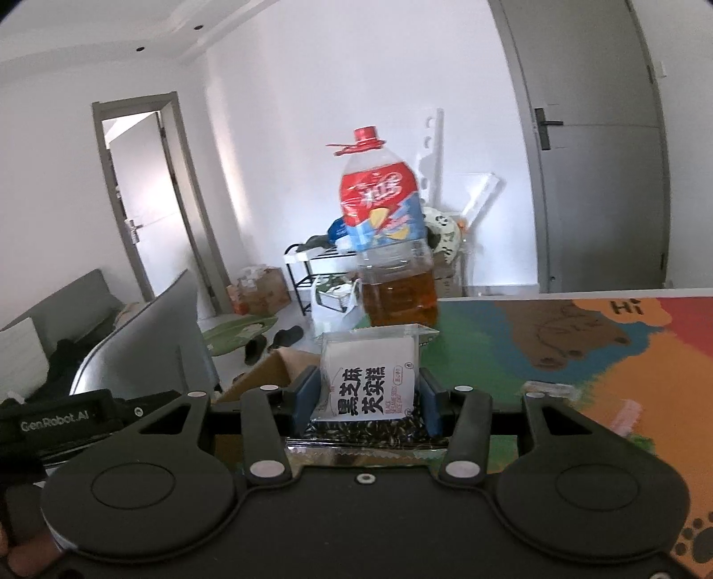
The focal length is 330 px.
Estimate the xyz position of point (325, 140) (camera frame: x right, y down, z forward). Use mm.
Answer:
(-261, -984, 1957)

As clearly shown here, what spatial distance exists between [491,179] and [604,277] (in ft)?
2.94

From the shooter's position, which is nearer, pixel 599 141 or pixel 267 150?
pixel 599 141

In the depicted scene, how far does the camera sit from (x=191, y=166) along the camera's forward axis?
2.32 m

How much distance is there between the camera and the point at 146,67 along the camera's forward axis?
5.705ft

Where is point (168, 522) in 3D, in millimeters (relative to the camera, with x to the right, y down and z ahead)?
(-31, 36, 37)

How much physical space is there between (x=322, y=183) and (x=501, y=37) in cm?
145.8

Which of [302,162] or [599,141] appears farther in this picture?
[302,162]

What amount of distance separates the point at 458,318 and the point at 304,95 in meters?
1.99

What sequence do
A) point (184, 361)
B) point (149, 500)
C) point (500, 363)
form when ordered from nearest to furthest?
point (149, 500) < point (500, 363) < point (184, 361)

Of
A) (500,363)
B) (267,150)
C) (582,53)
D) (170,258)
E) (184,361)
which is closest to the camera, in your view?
(500,363)

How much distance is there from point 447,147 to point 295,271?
138.3 cm

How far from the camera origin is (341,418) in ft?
0.40

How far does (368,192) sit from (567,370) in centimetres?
32.5

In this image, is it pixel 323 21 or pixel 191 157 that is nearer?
pixel 323 21

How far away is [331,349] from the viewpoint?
14.5 centimetres

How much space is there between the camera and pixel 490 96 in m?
1.45

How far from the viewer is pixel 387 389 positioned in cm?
12.6

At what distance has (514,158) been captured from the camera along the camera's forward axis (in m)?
1.56

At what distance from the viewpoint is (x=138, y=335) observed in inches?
14.45

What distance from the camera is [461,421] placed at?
0.252 feet

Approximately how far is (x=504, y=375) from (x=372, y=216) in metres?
0.26

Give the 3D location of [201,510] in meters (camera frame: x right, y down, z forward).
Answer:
(-0.027, 0.036, 0.041)
